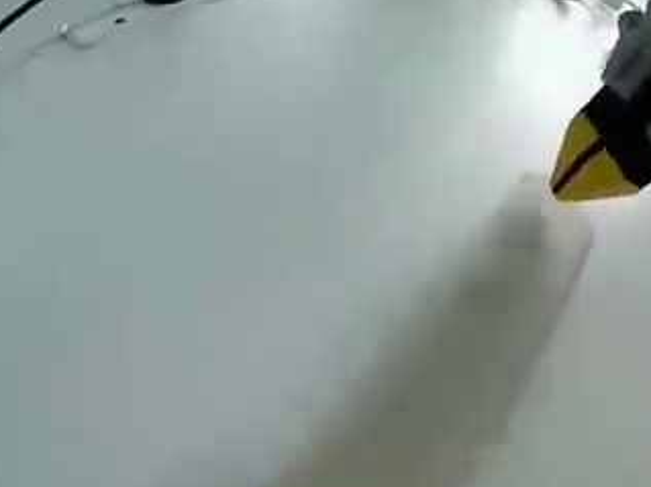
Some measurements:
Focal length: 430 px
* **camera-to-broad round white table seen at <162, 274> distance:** 0.185 metres
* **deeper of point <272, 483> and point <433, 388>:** point <433, 388>
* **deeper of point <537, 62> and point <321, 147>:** point <537, 62>
